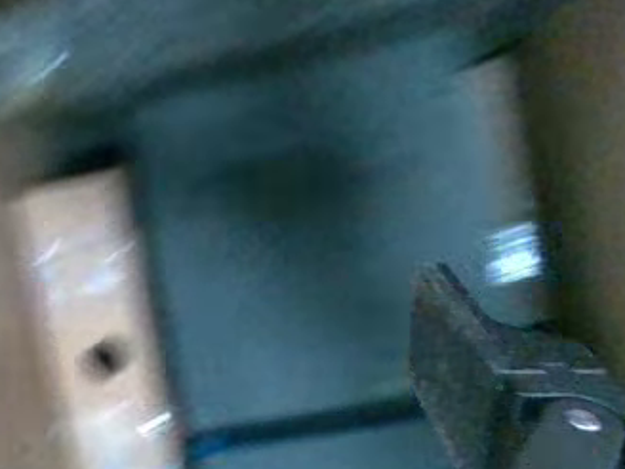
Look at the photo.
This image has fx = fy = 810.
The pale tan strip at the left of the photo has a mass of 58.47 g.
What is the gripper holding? Nothing visible
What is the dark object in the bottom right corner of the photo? Part of the gripper
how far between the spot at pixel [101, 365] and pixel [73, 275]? 4.1 cm
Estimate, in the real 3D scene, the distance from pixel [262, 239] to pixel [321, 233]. 2.5 cm
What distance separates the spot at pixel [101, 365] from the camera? 34.3 cm
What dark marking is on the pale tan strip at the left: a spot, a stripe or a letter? Spot
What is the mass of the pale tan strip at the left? The pale tan strip has a mass of 58.47 g.
